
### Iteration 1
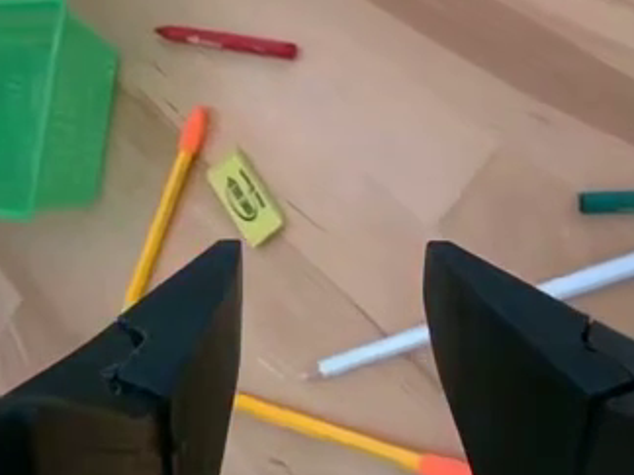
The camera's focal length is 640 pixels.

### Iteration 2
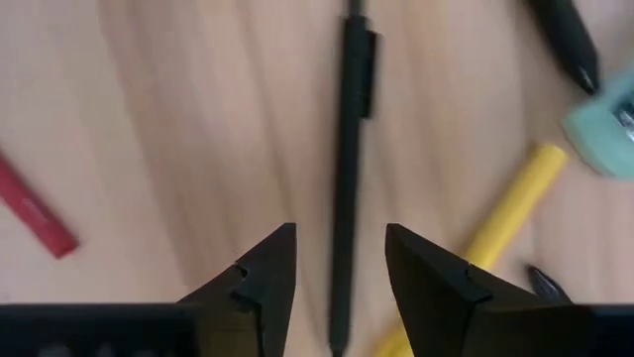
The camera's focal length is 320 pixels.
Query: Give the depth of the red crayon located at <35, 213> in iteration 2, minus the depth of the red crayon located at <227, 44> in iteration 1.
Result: -7.8 inches

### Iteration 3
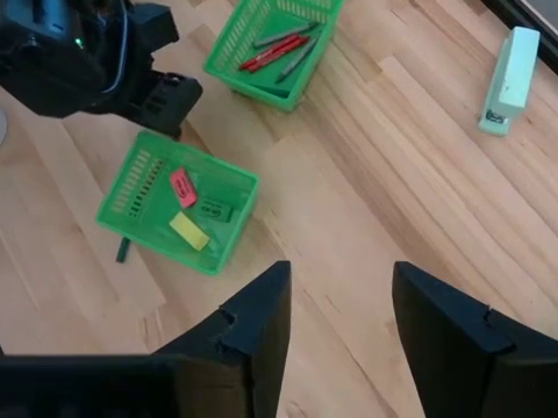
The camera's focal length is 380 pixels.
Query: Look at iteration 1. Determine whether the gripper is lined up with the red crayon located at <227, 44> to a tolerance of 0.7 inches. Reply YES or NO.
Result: NO
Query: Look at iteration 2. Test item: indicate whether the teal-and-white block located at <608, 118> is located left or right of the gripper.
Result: Right
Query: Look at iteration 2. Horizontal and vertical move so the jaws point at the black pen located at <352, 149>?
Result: Right: 0.1 inches, then up: 1.0 inches
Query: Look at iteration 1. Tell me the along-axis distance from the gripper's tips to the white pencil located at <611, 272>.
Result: About 4.1 inches
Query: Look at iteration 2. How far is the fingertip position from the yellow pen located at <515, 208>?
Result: About 2.7 inches
